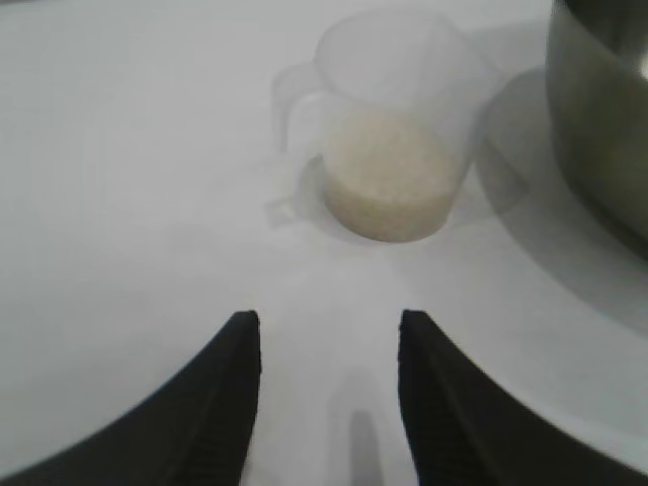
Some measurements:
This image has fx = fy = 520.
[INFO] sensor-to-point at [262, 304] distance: 8.1 in
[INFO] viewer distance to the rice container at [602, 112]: 6.9 in
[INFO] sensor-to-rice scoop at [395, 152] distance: 7.1 in
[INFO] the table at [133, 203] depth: 9.4 in
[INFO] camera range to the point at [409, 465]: 6.5 in
